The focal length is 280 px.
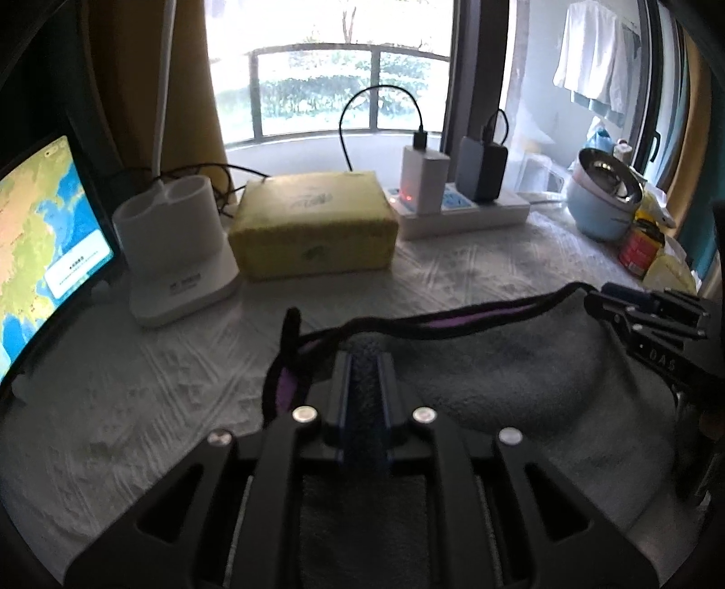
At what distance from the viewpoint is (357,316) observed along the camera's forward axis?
18.4 cm

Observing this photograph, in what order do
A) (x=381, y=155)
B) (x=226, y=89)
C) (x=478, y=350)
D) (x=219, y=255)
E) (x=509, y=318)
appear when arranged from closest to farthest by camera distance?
(x=478, y=350) < (x=509, y=318) < (x=219, y=255) < (x=226, y=89) < (x=381, y=155)

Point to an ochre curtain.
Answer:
(149, 82)

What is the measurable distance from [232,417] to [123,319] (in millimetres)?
137

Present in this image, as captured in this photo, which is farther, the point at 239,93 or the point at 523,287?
the point at 239,93

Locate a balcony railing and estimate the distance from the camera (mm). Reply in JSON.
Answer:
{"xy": [344, 55], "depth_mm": 1239}

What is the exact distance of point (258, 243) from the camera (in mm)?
180

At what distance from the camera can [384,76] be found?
141.2 cm

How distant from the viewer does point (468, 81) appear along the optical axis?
12.61 inches

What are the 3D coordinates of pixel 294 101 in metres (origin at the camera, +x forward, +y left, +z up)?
(1.380, 0.408, 1.188)

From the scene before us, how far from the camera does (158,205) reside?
0.520 ft

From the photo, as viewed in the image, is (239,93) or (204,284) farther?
(239,93)

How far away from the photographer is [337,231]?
185mm

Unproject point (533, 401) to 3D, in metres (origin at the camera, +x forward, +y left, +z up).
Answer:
(0.116, -0.090, -0.056)

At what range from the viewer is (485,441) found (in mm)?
64

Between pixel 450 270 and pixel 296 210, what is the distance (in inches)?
5.23

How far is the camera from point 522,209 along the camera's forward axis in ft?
0.939

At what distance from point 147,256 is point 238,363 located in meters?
0.120

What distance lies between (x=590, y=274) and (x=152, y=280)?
43.4 centimetres
